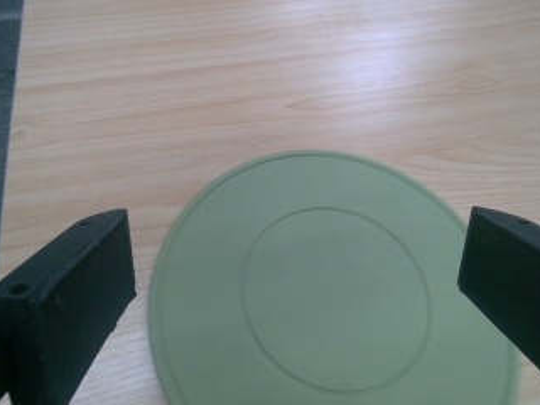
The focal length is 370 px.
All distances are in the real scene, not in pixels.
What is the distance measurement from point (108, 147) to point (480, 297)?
18.8 centimetres

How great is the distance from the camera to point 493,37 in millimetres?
293

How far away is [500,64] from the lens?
27.5 centimetres

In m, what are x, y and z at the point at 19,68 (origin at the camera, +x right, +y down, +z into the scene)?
(-0.162, -0.087, 0.229)

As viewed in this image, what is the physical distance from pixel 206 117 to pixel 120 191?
6.9 cm

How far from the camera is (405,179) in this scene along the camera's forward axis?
202 millimetres

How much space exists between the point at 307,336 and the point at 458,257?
0.272ft

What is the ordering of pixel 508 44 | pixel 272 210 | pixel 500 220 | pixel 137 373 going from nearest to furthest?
pixel 500 220 < pixel 137 373 < pixel 272 210 < pixel 508 44

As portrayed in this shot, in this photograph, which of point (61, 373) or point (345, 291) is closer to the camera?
point (61, 373)

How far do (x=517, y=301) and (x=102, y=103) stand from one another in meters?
0.224

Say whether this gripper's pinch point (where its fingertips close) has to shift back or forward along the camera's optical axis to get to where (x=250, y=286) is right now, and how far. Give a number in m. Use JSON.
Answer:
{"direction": "forward", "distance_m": 0.052}

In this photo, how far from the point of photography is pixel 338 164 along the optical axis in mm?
206

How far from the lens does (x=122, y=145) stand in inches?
8.01

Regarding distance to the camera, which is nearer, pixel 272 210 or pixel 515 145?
pixel 272 210

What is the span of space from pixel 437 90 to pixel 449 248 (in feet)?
0.416

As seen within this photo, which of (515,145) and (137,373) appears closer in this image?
(137,373)

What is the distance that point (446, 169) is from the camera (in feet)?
0.707

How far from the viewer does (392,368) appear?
0.151m

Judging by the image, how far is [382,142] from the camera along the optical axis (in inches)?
8.75

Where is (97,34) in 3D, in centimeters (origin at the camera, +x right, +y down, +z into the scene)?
(-12.2, -11.8, 25.2)

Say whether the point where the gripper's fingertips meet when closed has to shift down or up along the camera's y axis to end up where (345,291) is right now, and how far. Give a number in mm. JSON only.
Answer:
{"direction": "down", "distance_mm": 33}

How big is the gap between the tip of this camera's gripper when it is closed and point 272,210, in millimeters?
74

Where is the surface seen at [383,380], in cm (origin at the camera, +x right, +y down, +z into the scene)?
(4.6, 7.2, 14.9)

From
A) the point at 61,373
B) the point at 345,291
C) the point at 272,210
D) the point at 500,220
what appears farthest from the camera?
the point at 272,210

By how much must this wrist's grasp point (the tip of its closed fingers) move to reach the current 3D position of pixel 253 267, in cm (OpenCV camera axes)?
(-1.3, 2.3, 5.6)

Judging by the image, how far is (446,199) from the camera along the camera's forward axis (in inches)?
8.01

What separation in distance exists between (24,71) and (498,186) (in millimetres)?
298
